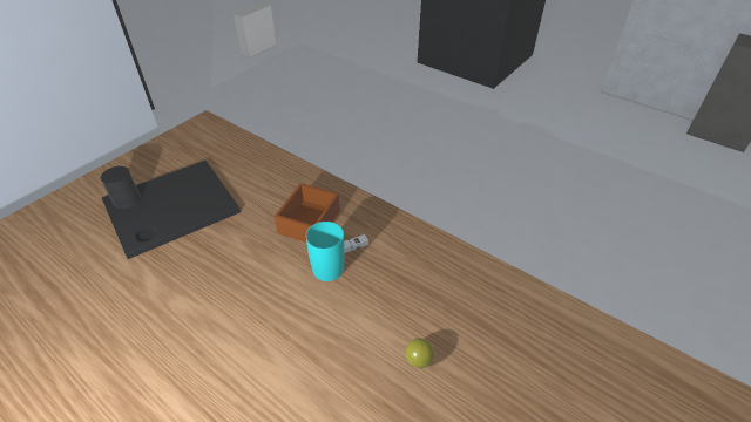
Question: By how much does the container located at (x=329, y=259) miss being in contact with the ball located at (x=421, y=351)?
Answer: About 6.5 in.

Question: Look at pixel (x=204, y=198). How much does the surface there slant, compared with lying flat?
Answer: About 0°.

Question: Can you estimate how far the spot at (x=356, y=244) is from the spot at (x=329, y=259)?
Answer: About 3.6 in.

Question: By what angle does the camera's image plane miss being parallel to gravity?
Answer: About 44°.

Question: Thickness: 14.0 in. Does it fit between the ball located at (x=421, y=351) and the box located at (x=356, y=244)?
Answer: No.

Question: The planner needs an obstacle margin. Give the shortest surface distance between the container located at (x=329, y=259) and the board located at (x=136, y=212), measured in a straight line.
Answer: About 7.4 in.

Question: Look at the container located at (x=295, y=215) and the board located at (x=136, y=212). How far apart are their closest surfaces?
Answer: About 3.5 in.

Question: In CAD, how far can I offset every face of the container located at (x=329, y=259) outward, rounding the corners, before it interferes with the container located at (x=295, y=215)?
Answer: About 1.1 in.

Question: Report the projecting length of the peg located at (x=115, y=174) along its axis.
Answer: About 2.5 in.

